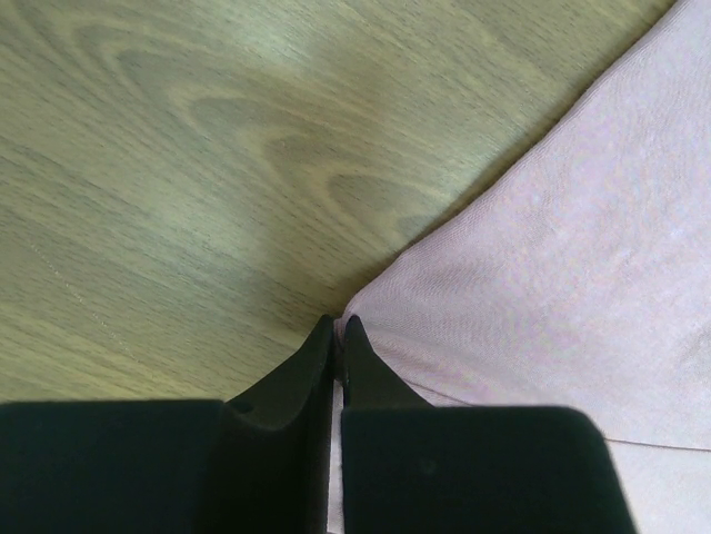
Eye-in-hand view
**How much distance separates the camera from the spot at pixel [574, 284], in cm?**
15.3 centimeters

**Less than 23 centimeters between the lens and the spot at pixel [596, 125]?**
yes

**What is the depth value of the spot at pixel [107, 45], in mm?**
117 millimeters

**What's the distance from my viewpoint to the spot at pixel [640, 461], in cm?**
18.8 centimeters

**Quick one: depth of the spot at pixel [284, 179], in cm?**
13.4 centimeters

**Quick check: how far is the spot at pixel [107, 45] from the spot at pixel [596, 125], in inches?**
5.7 inches

